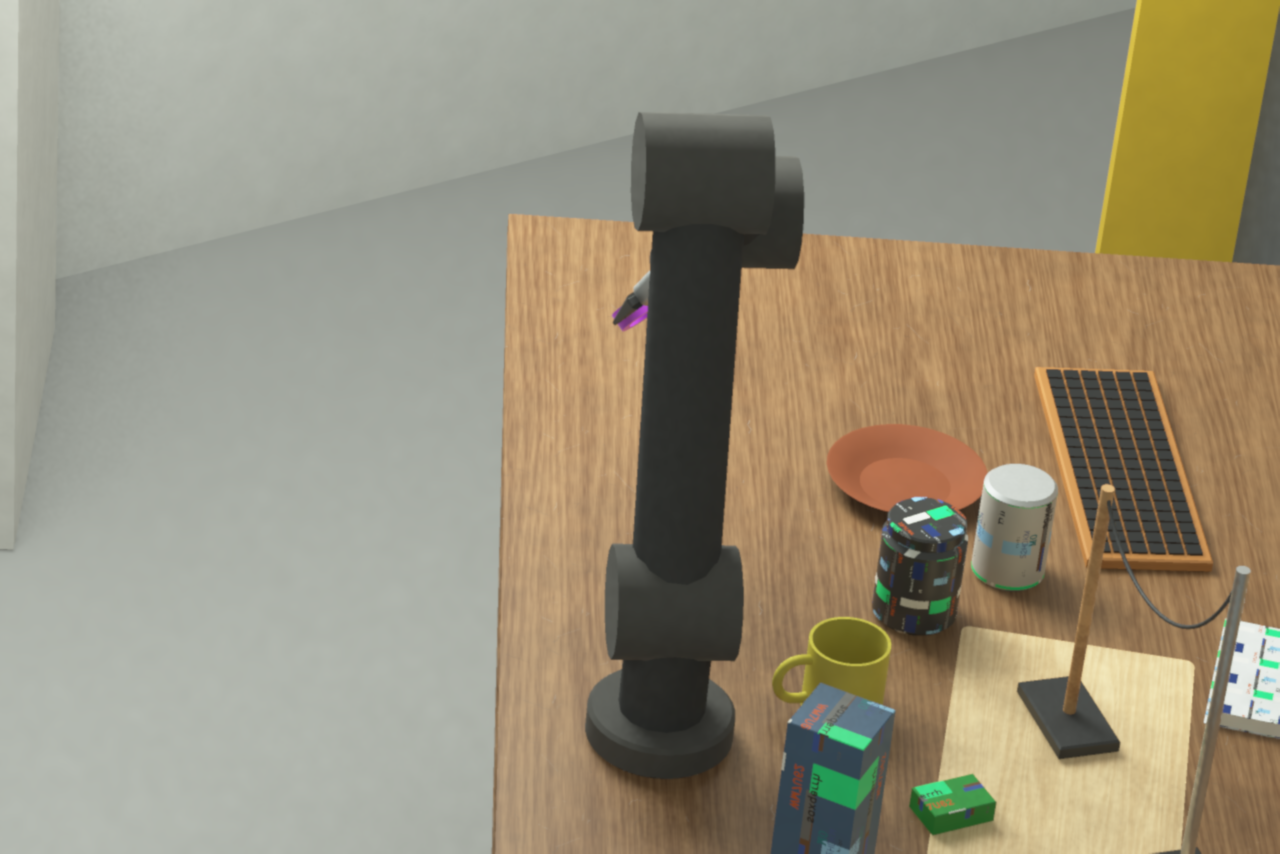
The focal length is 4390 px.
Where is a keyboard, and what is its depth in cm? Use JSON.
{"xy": [1127, 456], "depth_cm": 459.3}
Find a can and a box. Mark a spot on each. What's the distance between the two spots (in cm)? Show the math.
Can: at (1014, 527), depth ≈ 435.1 cm
Box: at (952, 804), depth ≈ 406.2 cm
Difference across the image ≈ 26.3 cm
Depth difference = 435.1 − 406.2 = 28.9 cm
Total distance = √(difference across the image² + depth difference²) = √(26.3² + 28.9²) = 39.1 cm
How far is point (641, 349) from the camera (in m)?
4.72
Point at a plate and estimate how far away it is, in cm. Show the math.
Position in the image: (905, 466)
Opposite edges: (827, 467), (985, 467)
Apparent size = 985 − 827 = 158 px
True size ≈ 16.6 cm
Depth = focal length × true size / apparent size = 4390 × 16.6 / 158 = 461.2 cm
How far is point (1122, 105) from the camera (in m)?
5.90
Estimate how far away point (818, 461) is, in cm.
456.6
